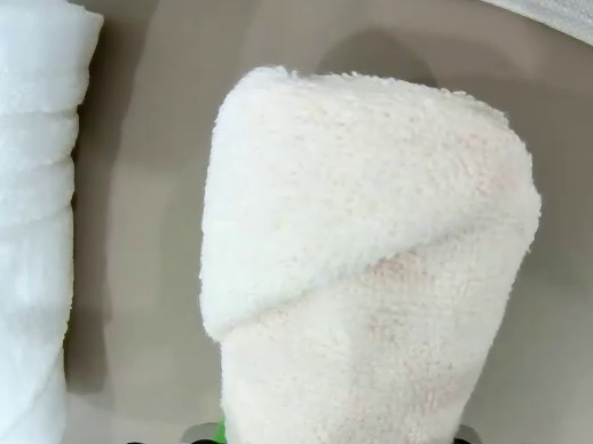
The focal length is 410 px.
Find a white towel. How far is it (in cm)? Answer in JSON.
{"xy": [373, 203], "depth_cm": 6.7}
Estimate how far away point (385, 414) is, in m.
0.082
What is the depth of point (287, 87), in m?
0.068
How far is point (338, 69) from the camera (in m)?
0.122
